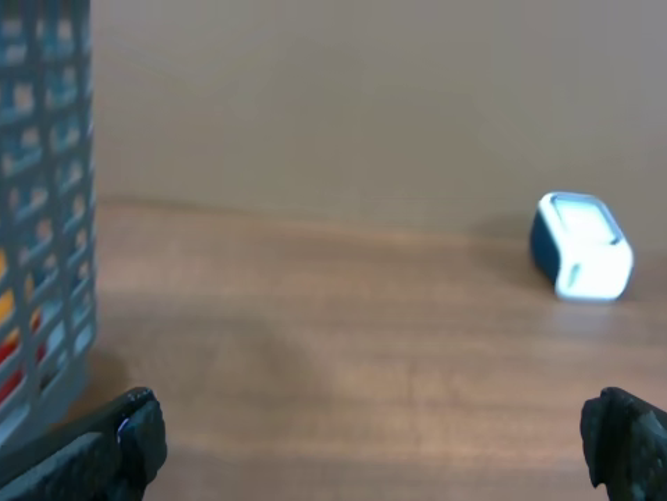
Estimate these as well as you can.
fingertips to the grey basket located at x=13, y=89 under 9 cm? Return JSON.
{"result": false}
